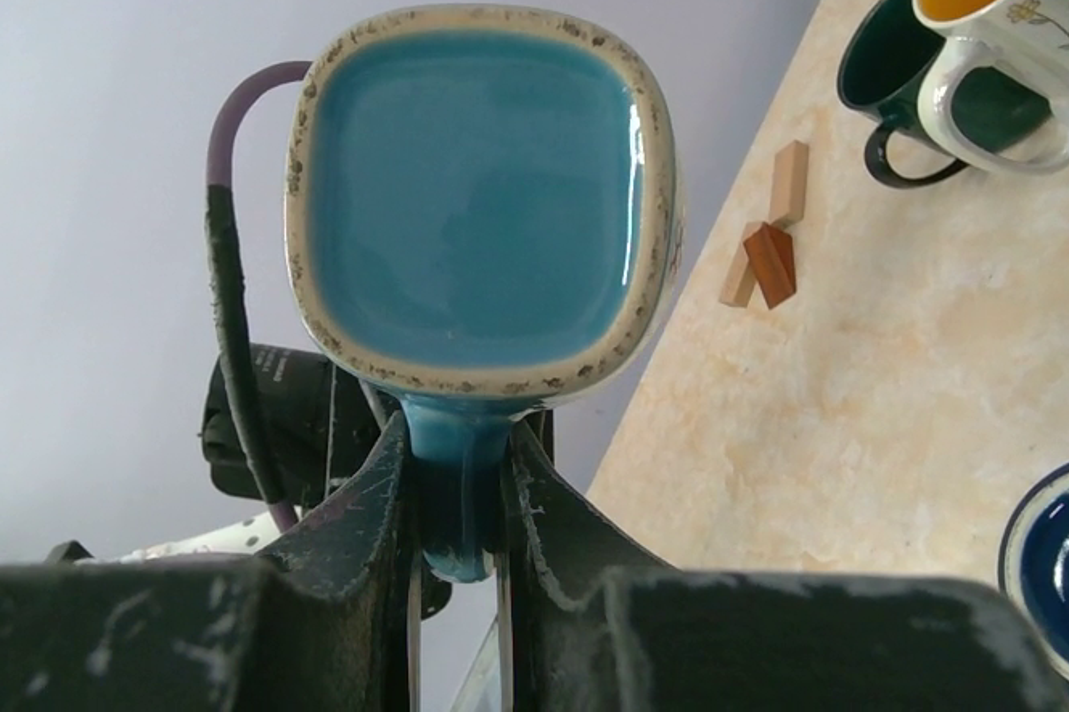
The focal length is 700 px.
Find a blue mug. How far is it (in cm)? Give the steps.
Location: (483, 185)
Edge pixels: (294, 293), (667, 293)
Size in the image = 667 - 294 = 373 px
Physical size ≈ 4.9 cm
Distance from the camera = focal length * physical size / size in the image = 700 * 4.9 / 373 = 9.2 cm
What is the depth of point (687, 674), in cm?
3.1
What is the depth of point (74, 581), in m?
0.033
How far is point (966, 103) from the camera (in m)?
0.381
